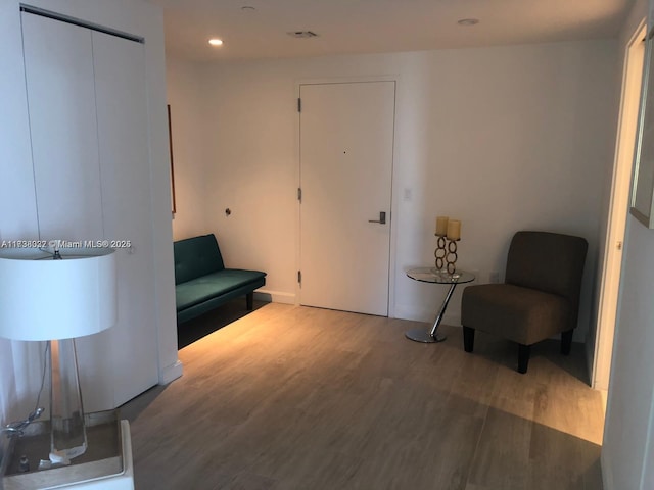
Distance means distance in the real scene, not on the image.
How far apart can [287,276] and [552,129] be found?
262 cm

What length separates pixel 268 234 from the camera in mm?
5027

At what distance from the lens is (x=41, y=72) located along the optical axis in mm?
2357

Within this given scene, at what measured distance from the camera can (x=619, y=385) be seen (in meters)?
2.16

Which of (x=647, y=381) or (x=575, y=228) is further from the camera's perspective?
(x=575, y=228)

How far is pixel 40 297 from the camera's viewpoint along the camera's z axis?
1468 mm

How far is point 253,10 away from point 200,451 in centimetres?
244

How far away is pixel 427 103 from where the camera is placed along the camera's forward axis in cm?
425

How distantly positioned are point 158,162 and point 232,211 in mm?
2022

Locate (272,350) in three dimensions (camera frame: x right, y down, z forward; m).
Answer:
(-0.41, 0.79, 3.91)

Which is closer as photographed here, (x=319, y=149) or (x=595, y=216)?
(x=595, y=216)

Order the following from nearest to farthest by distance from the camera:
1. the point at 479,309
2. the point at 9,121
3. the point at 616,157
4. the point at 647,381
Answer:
the point at 647,381
the point at 9,121
the point at 616,157
the point at 479,309

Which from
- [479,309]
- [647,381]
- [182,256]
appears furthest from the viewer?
[182,256]

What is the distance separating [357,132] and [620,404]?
3.03 metres

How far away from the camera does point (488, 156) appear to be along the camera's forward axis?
414 cm

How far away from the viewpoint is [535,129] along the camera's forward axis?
398 cm

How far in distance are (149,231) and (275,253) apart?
2.04m

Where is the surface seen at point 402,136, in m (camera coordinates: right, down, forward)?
(0.63, -0.91, 4.37)

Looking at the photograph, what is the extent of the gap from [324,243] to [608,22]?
272cm

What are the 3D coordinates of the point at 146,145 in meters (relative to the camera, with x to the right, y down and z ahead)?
(-1.03, -0.57, 3.01)

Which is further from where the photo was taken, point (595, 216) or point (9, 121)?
point (595, 216)

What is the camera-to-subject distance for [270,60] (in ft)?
15.4

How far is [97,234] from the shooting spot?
107 inches
